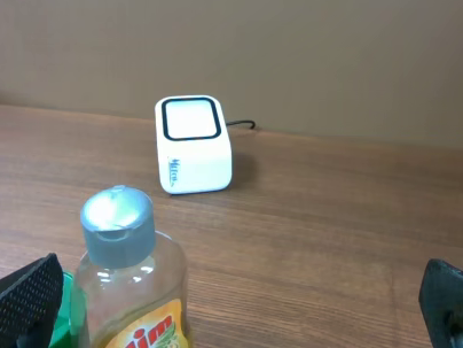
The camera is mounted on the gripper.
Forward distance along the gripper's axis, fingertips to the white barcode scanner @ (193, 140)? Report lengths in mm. That'd be 350 millimeters.
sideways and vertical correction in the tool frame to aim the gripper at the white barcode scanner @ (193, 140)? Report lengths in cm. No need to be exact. It's 6 centimeters to the left and 12 centimeters down.
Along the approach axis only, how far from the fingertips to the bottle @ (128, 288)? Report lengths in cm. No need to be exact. About 5 centimeters along the axis.
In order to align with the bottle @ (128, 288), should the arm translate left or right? I'd say left.
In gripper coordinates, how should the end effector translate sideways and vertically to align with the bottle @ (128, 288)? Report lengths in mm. To line the gripper up with the bottle @ (128, 288) in its own frame, it should move 52 millimeters to the left and 61 millimeters down.
